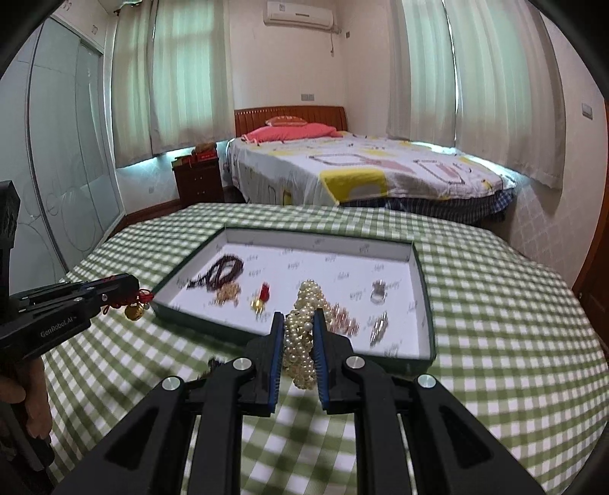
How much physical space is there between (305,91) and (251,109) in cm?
71.4

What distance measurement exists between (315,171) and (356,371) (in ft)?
2.065

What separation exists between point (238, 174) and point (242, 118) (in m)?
0.958

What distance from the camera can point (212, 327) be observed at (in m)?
0.227

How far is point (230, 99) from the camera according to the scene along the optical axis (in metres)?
1.911

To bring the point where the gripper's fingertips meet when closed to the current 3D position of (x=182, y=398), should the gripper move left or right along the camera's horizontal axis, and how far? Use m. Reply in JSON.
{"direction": "left", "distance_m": 0.037}

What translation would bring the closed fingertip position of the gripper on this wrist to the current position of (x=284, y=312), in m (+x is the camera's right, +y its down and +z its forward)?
(-0.016, 0.024, 0.145)

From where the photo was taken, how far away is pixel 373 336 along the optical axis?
23.2cm

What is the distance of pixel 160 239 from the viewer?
480 millimetres

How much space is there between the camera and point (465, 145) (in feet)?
3.963

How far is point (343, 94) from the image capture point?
239.3cm

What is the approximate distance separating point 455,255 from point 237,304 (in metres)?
0.372

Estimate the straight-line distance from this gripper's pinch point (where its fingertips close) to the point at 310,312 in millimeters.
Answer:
10

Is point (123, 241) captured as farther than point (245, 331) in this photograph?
Yes

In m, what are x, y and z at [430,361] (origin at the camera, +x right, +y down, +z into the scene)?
(0.116, 0.087, 0.166)

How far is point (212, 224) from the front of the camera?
0.516 m

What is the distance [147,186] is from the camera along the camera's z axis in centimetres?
212.8

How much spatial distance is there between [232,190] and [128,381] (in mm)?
2462

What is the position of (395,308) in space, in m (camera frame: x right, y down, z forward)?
(0.121, 0.058, 0.266)

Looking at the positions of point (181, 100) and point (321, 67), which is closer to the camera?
point (181, 100)

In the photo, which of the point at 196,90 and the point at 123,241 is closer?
the point at 123,241

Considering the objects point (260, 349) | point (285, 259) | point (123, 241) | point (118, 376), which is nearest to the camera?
point (260, 349)

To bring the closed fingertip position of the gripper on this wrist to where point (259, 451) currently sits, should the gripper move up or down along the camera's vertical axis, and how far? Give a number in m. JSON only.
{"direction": "down", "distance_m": 0.116}

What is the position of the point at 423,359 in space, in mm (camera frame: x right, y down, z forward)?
(108, 84, 166)

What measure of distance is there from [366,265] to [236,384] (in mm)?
305

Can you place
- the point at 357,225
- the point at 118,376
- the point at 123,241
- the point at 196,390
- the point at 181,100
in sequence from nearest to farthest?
the point at 196,390 < the point at 118,376 < the point at 357,225 < the point at 123,241 < the point at 181,100

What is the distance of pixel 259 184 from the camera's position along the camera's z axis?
114.4cm
